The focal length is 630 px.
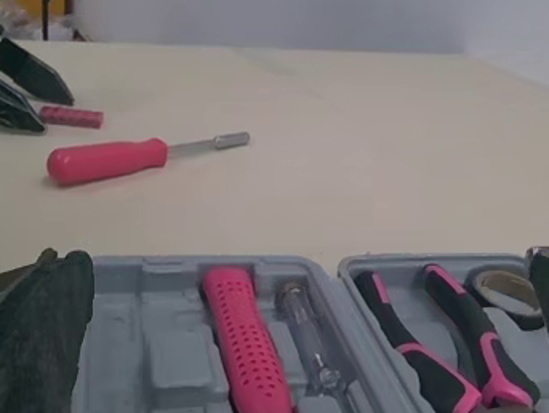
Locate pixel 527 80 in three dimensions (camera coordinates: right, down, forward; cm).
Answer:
(35.6, -17.7, 88.1)

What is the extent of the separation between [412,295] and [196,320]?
11.2 centimetres

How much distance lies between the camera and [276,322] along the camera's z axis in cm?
27.6

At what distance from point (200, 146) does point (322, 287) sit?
0.217 metres

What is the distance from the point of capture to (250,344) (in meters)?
0.247

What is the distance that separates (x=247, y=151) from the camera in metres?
0.490

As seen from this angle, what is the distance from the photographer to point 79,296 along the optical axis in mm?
97

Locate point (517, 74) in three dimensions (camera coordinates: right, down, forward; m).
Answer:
(0.348, -0.189, 0.895)

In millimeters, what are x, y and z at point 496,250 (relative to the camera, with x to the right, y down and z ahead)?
(137, 27, 388)

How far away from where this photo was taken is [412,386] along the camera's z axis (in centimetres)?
23.5

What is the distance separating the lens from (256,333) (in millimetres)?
255

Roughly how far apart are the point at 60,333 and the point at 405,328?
0.689ft

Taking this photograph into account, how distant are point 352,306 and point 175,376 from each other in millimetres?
93

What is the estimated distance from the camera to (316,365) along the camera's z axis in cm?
25.0

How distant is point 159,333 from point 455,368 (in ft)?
0.412

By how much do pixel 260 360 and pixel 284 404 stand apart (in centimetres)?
2.1

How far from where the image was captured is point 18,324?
72 millimetres

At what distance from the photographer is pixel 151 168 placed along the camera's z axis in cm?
43.6
